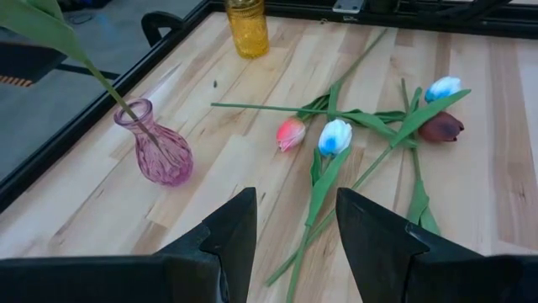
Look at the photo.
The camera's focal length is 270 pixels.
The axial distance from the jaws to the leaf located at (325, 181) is 174 mm.
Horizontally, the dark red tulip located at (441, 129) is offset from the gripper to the right.
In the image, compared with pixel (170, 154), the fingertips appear lower.
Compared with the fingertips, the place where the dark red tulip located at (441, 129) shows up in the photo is higher.
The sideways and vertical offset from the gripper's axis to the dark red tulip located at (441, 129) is 184 mm to the right and 23 mm down.
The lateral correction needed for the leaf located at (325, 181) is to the right.
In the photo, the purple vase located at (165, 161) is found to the left of the gripper.
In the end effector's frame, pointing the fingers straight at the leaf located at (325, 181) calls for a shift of 48 mm to the right and 74 mm down.
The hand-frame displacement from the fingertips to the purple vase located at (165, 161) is 128 mm to the left, 54 mm down and 180 mm forward.
